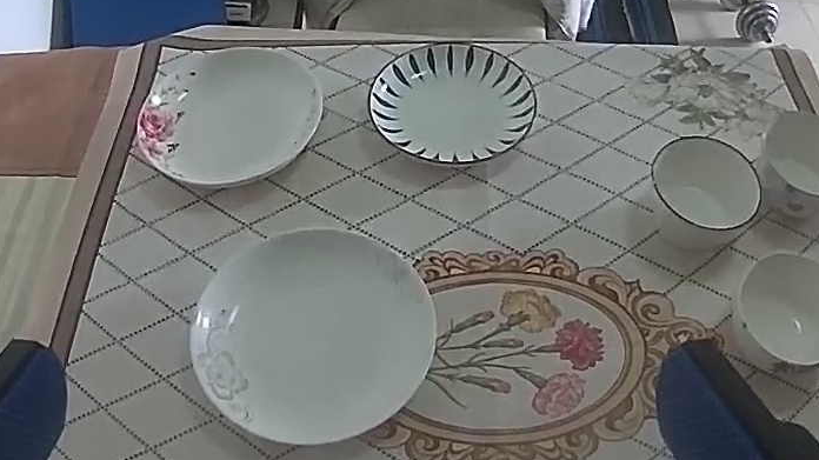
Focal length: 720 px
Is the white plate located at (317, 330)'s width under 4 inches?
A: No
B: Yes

A

